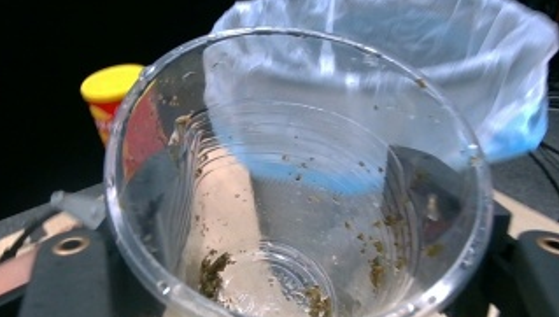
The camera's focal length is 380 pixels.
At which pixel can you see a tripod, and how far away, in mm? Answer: tripod not found
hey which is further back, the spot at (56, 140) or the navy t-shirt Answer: not found
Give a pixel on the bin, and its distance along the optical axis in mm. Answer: (445, 51), 364 mm
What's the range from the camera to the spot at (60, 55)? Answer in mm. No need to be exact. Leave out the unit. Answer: 719
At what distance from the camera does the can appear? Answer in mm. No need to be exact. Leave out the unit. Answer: 373
